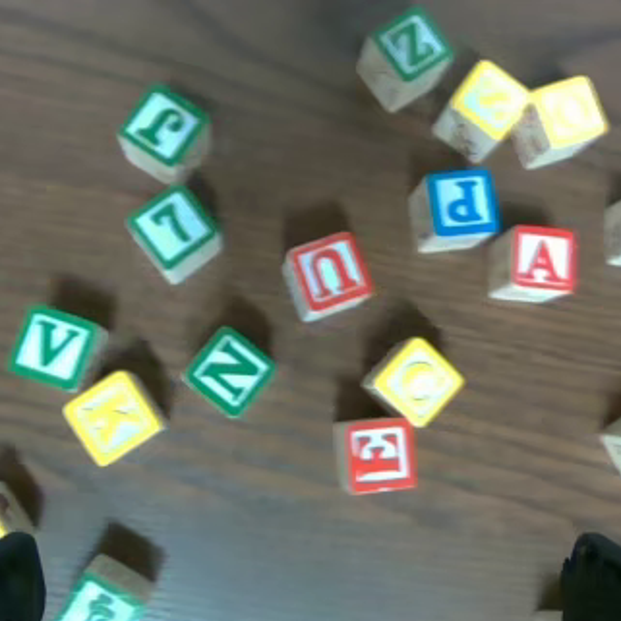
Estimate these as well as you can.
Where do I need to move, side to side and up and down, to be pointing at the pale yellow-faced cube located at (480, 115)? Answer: right by 85 millimeters; up by 41 millimeters
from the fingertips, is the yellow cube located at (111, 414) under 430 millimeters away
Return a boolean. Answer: true
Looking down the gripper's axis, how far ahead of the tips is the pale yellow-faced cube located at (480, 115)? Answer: approximately 239 millimeters
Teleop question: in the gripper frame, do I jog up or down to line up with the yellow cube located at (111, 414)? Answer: down
